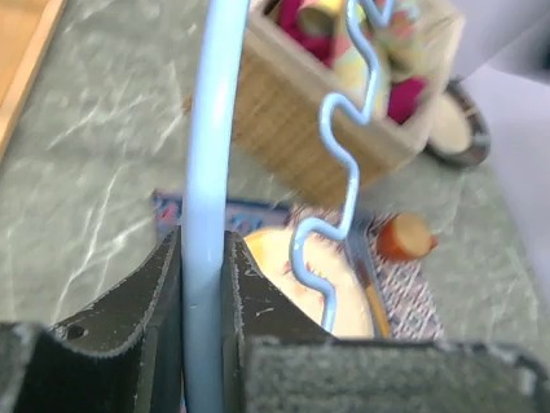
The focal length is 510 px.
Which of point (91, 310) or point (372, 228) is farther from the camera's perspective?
point (372, 228)

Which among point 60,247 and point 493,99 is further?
point 493,99

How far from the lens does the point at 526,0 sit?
3.085 ft

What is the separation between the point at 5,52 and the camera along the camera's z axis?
0.55m

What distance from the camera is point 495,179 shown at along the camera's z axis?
0.97m

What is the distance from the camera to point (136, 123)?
608 mm

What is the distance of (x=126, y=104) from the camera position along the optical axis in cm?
61.3

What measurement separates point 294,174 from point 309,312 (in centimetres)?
18.0

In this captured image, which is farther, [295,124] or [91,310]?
[295,124]

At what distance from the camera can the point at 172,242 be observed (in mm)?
127

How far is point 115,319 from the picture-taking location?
0.08 meters

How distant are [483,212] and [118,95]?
2.106 ft

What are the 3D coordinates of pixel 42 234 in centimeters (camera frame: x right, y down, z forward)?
(-23.3, 2.9, 48.9)

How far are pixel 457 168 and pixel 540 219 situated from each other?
0.587 feet

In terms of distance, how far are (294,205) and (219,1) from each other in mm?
560

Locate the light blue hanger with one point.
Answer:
(211,126)

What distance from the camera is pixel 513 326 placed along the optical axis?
31.64 inches

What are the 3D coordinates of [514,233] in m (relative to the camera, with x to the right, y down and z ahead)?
(0.416, 0.046, 0.924)
